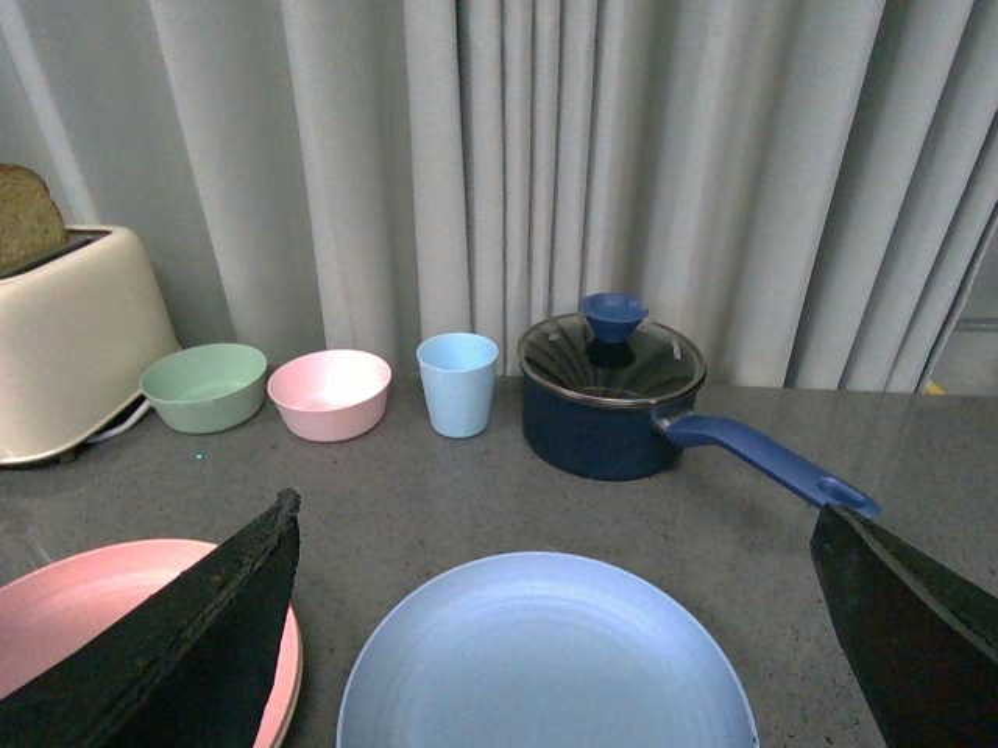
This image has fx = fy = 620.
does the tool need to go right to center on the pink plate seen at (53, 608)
No
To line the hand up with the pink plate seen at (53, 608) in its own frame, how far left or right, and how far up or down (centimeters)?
Left 29 cm, then down 25 cm
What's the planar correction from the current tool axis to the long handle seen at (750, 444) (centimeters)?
Right 17 cm, then down 18 cm
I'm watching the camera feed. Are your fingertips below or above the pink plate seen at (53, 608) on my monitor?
Above
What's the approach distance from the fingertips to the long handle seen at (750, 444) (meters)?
0.27 m
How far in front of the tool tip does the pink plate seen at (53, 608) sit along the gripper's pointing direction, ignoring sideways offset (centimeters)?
19 cm
